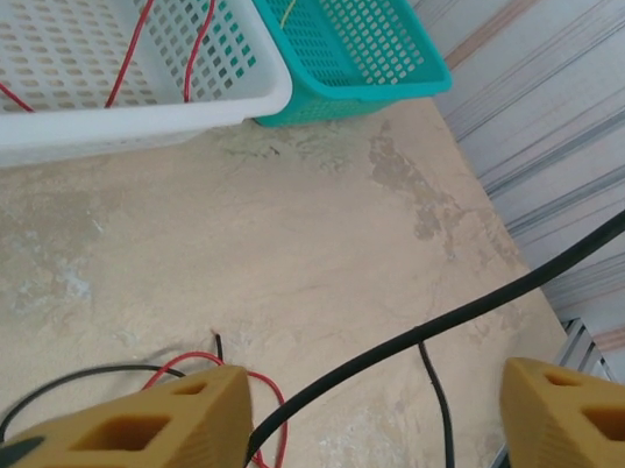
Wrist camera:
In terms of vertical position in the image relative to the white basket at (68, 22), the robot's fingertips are further down.
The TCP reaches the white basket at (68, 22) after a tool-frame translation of 24 cm to the left, 5 cm up and 31 cm forward.
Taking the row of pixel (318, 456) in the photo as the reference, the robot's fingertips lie above it.
